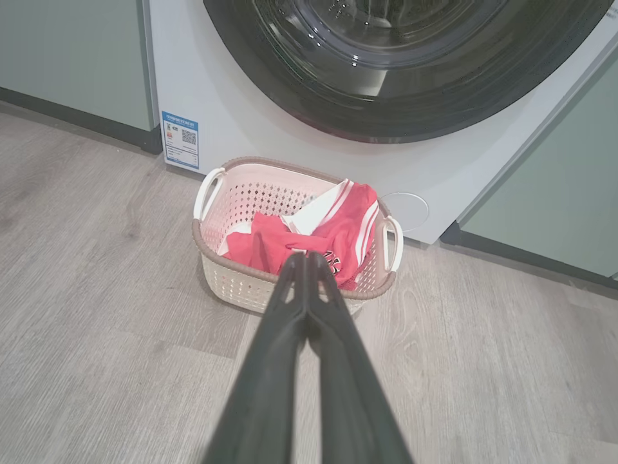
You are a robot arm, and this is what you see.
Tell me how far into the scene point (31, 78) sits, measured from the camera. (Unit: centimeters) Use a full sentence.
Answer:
From the viewpoint of this photo, point (31, 78) is 60.2 cm away.
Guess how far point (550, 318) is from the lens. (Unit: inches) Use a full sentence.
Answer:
In this image, the depth of point (550, 318) is roughly 28.2 in.
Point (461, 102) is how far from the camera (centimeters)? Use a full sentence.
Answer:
The camera is separated from point (461, 102) by 44.4 cm.
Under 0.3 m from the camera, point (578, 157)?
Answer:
No.
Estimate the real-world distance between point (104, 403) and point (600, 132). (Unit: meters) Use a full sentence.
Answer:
Taking depth into account, point (104, 403) and point (600, 132) are 0.847 m apart.
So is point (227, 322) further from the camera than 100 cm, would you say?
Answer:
No.
